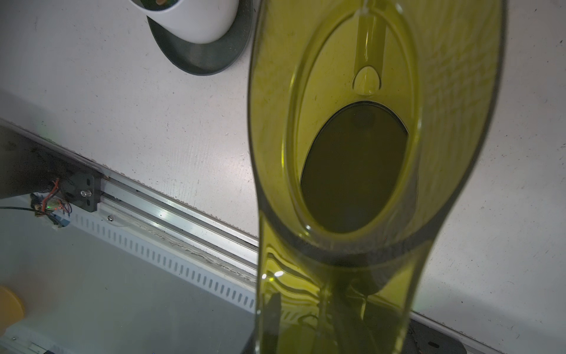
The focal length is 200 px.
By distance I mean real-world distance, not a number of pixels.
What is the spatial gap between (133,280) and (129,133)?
0.801 ft

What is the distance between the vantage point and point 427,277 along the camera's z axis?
26.5 cm

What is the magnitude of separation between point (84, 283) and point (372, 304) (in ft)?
1.70

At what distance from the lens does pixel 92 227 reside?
34.0 centimetres

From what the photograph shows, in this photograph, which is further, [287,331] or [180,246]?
[180,246]

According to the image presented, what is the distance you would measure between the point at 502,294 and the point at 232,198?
37.8cm

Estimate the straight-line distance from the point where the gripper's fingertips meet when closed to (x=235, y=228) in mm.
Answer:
221

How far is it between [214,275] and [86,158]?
0.27 metres

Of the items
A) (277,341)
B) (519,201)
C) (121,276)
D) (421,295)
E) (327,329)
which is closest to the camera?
(277,341)

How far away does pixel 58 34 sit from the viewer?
0.27m

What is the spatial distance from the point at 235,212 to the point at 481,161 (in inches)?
12.24

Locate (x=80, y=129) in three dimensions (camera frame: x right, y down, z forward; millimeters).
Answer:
(-323, -77, 300)

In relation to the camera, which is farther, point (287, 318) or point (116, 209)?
point (116, 209)

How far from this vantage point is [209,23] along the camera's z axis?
195 mm

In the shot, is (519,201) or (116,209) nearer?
(519,201)

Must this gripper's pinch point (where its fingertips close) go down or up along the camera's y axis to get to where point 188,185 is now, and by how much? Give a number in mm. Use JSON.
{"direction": "up", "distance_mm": 48}

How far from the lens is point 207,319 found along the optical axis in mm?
347

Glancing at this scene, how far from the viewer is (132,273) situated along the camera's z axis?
0.35m

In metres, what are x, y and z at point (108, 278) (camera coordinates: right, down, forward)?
(-0.341, 0.161, 0.363)

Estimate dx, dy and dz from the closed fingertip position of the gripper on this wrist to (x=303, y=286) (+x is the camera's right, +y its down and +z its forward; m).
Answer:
(0.005, -0.001, 0.008)

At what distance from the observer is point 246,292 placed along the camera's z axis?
0.32 m

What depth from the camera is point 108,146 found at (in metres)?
0.30

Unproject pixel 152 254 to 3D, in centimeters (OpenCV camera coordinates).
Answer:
(-23.9, 11.2, 33.4)

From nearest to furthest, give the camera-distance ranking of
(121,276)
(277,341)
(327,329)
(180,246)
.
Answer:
(277,341)
(327,329)
(180,246)
(121,276)

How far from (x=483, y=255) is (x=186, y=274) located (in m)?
0.43

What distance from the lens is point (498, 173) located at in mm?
224

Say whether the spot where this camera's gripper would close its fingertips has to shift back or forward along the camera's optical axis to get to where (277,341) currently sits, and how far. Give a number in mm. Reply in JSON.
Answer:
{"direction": "back", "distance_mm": 30}
